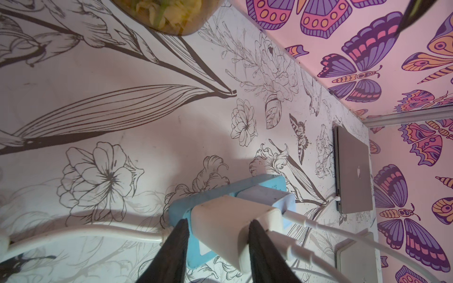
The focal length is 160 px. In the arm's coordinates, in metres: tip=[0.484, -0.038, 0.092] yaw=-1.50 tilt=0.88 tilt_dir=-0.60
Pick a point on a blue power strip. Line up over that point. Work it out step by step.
Blue power strip: pixel (180, 209)
Spot straight below the gripper: (180, 210)
Gap right in the image ~ 0.000 m
Gap up in the image ~ 0.000 m
Image right, in the arm's axes = (cos(yaw), sin(yaw)) = (cos(-1.50), sin(-1.50)) = (0.071, -0.997)
Image up, in the arm's axes = (-sin(yaw), cos(yaw)) = (0.997, 0.071)
Move = gap right * image right + gap up * image up = 0.000 * (0.071, -0.997) + 0.000 * (0.997, 0.071) = (0.000, 0.000) m
Target = tip + move = (0.484, -0.038) + (0.000, 0.000) = (0.484, -0.038) m
Length of the move = sqrt(0.000**2 + 0.000**2) = 0.000 m
Lined up already (within 0.02 m)? 0.000 < 0.02, so yes
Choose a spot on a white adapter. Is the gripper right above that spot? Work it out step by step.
White adapter: pixel (222, 217)
Spot straight below the gripper: (180, 210)
Gap right in the image ~ 0.009 m
Gap up in the image ~ 0.002 m
Image right, in the arm's axes = (cos(yaw), sin(yaw)) = (cos(-1.50), sin(-1.50)) = (0.071, -0.997)
Image up, in the arm's axes = (-sin(yaw), cos(yaw)) = (0.997, 0.071)
Move = gap right * image right + gap up * image up = 0.009 * (0.071, -0.997) + 0.002 * (0.997, 0.071) = (0.003, -0.009) m
Target = tip + move = (0.484, -0.038) + (0.003, -0.009) = (0.487, -0.047) m
Length of the move = sqrt(0.003**2 + (-0.009)**2) = 0.009 m
Lined up (within 0.02 m)? 0.009 < 0.02, so yes
